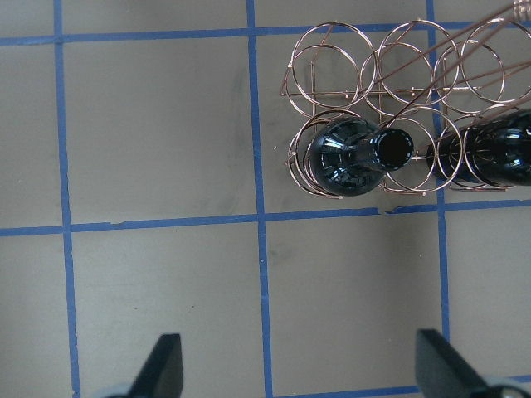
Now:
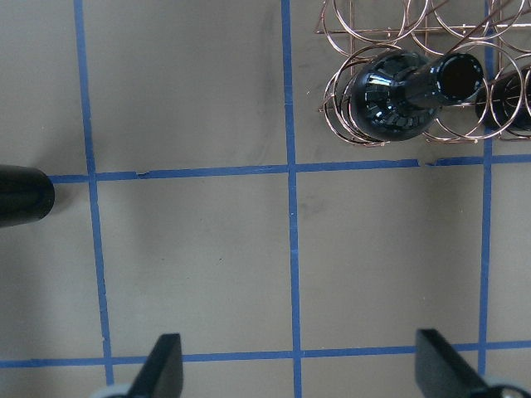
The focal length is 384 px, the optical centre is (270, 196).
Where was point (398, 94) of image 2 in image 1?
[349, 156]
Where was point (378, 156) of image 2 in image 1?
[341, 205]
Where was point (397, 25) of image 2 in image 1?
[353, 88]
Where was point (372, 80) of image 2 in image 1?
[327, 142]
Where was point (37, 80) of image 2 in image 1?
[17, 136]
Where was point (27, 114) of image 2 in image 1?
[5, 168]
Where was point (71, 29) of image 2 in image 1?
[52, 89]
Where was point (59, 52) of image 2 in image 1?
[39, 110]
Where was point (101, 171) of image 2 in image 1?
[76, 222]
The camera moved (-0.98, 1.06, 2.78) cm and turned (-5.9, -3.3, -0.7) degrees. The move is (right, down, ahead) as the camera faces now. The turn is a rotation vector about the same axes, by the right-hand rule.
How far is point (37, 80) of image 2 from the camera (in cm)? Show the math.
Match in image 1: (17, 136)
Lens distortion: small
With the camera's turn undone = (17, 136) rotated by (5.9, 3.3, 0.7) degrees = (44, 95)
Shift in y = 95 - 80 = 15 px
Pixels from centre = 95 - 196 = -101 px
Depth = (focal length × move down - pixels from centre × move ahead) / shift = (384 × 1.06 - (-101) × 2.78) / 15 = (407.04 - (-280.78)) / 15 = 687.82 / 15 = 45.9 cm
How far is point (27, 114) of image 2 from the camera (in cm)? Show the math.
Match in image 1: (5, 168)
Lens distortion: small
With the camera's turn undone = (5, 168) rotated by (5.9, 3.3, 0.7) degrees = (34, 127)
Shift in y = 127 - 114 = 13 px
Pixels from centre = 127 - 196 = -69 px
Depth = (focal length × move down - pixels from centre × move ahead) / shift = (384 × 1.06 - (-69) × 2.78) / 13 = (407.04 - (-191.82)) / 13 = 598.86 / 13 = 46.1 cm
